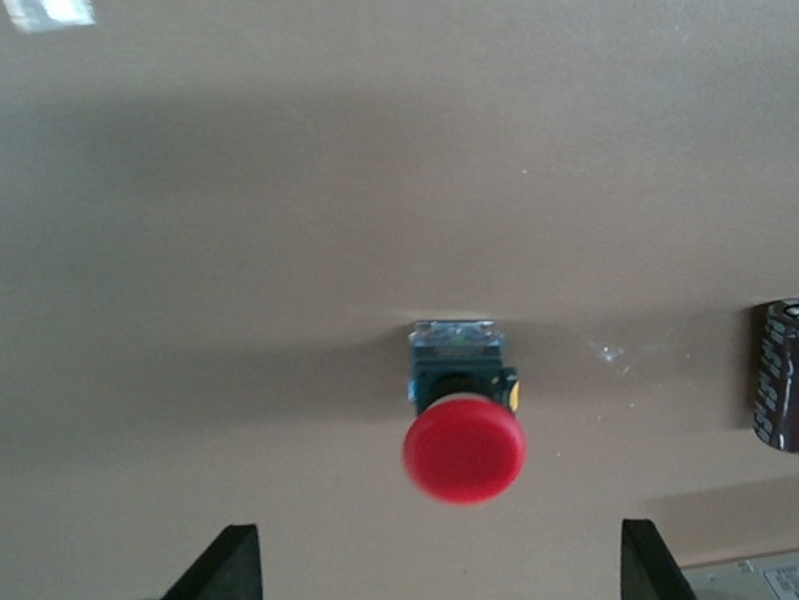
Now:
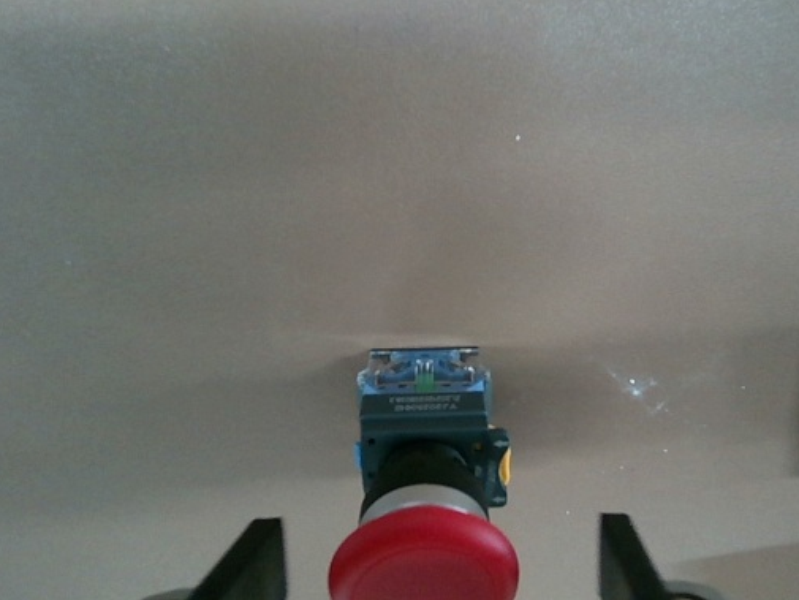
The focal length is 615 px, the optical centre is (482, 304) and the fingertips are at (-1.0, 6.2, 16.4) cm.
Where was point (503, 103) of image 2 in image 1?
[515, 148]
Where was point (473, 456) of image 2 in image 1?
[493, 387]
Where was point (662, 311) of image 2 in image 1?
[626, 296]
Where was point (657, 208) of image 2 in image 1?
[621, 221]
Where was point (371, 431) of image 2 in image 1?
[423, 367]
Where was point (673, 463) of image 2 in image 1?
[637, 415]
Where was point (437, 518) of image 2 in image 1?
[475, 406]
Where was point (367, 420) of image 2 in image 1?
[420, 361]
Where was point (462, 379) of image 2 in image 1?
[484, 338]
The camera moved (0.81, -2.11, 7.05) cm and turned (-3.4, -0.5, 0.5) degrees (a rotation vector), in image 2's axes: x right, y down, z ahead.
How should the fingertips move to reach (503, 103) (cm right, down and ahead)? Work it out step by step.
Same point in image 1: (515, 148)
Lens distortion: small
Without the rotation = (515, 148) rotated by (3.4, 0.5, -0.5) degrees = (519, 108)
Shift in x = 519 - 503 = 16 px
Pixels from centre = 519 - 482 = 37 px
Depth = (focal length * move right - pixels from centre * move ahead) / shift = (615 * 0.81 - 37 * 7.05) / 16 = (498.15 - 260.85) / 16 = 237.3 / 16 = 14.8 cm
Right of the camera = (x - centre x) * depth / focal length = (503 - 482) * 14.8 / 615 = 0.5 cm
Down from the camera = (y - centre y) * depth / focal length = (103 - 304) * 14.8 / 615 = -4.8 cm
Offset = (right, down, depth) - fingertips = (0.5, -4.8, 14.8) - (-1.0, 6.2, 16.4) = (1.5, -11.0, -1.6) cm
Between the fingers? no
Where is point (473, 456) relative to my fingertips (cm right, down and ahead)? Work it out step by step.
Same point in image 1: (493, 387)
Lens distortion: small
Without the rotation = (493, 387) rotated by (3.4, 0.5, -0.5) degrees = (499, 350)
Shift in y = 350 - 456 = -106 px
Pixels from centre = 350 - 304 = 46 px
Depth = (focal length * move down - pixels from centre * move ahead) / shift = (615 * (-2.11) - 46 * 7.05) / (-106) = (-1297.65 - 324.3) / (-106) = -1621.95 / (-106) = 15.3 cm
Right of the camera = (x - centre x) * depth / focal length = (473 - 482) * 15.3 / 615 = -0.2 cm
Down from the camera = (y - centre y) * depth / focal length = (456 - 304) * 15.3 / 615 = 3.8 cm
Offset = (right, down, depth) - fingertips = (-0.2, 3.8, 15.3) - (-1.0, 6.2, 16.4) = (0.8, -2.4, -1.1) cm
Between the fingers? no
